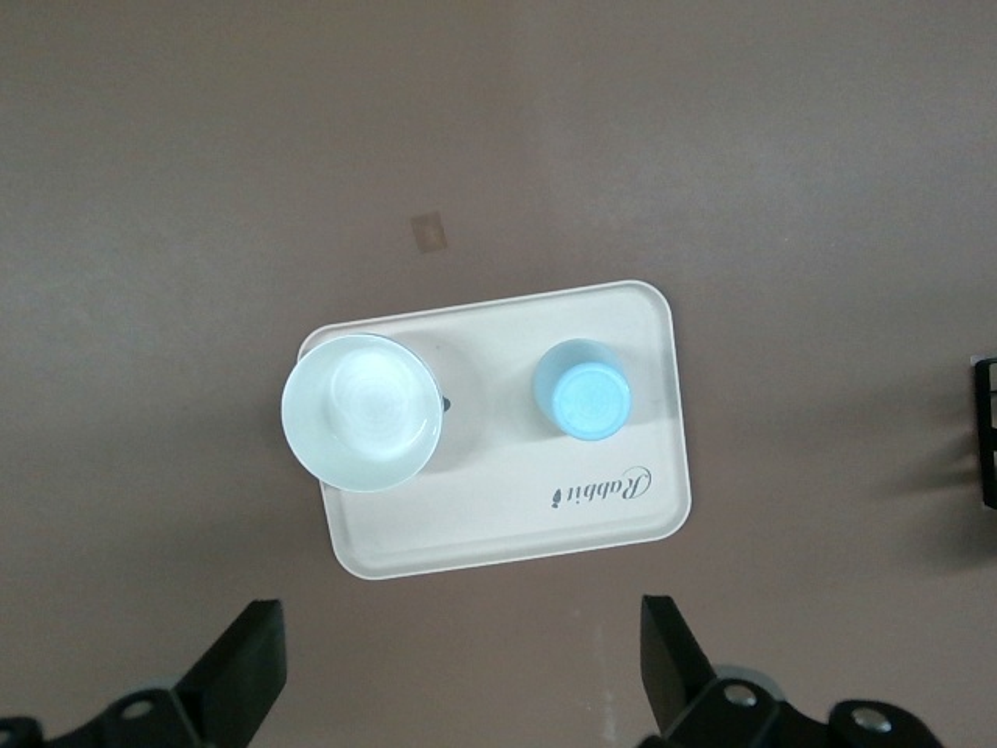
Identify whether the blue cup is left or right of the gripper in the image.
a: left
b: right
b
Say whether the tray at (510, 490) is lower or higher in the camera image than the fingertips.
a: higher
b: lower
a
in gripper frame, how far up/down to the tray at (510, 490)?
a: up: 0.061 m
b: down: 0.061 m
b
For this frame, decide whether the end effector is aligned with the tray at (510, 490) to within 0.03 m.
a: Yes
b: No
b
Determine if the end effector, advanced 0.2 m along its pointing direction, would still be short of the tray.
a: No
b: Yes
b
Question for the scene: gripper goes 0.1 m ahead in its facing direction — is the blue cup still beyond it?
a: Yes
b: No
a
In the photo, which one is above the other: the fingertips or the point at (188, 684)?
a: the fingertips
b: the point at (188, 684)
a
